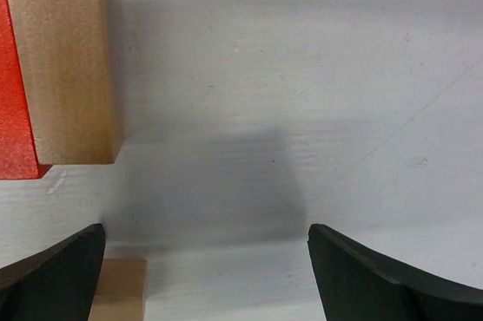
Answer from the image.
Scanning the photo bottom row first and moving up, which gets encountered earlier, the plain brown bar or the small brown cube at (117, 298)?
the small brown cube
If the camera pans left, will the plain brown bar drift toward the middle of the frame?
yes
Taking x to grow rightward, would the offset dx = x_object - x_centre for the plain brown bar be positive or negative?
negative
Rotating the picture 90 degrees counterclockwise, which would sit farther right, the plain brown bar or the small brown cube at (117, 298)?
the small brown cube
